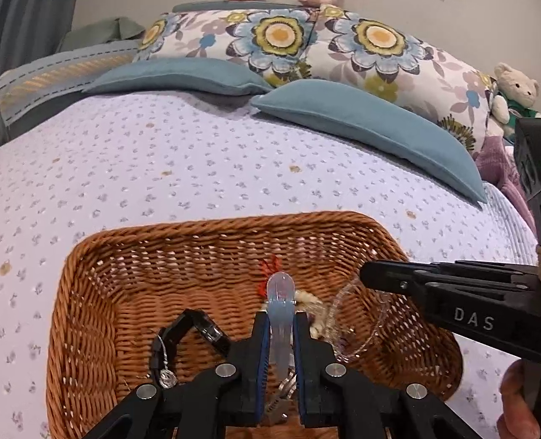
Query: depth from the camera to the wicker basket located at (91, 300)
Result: 16.3 cm.
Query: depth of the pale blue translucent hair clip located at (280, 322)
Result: 11.6 cm.
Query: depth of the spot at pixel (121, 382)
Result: 14.2 cm.
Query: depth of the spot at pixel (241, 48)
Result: 72.5 cm.
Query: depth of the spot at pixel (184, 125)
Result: 54.0 cm.
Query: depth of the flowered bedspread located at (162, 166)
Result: 41.3 cm.
